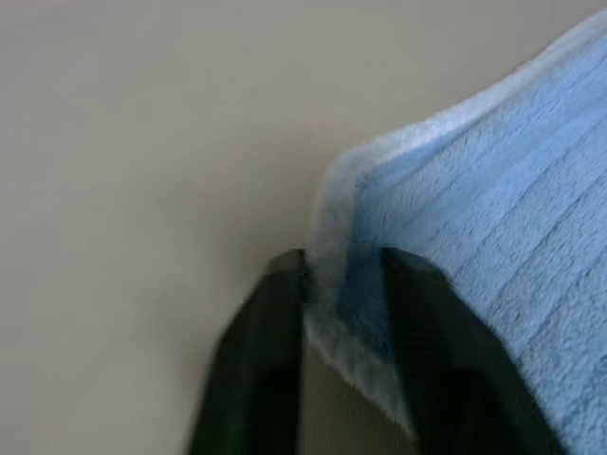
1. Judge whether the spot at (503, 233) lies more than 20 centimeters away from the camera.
no
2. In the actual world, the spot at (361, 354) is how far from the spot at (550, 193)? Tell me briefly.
Roughly 8.0 centimeters.
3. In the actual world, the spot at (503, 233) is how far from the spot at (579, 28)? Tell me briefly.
Around 9.7 centimeters.
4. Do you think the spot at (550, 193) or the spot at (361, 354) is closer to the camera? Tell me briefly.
Closer: the spot at (361, 354)
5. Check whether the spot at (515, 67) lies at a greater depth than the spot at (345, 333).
yes
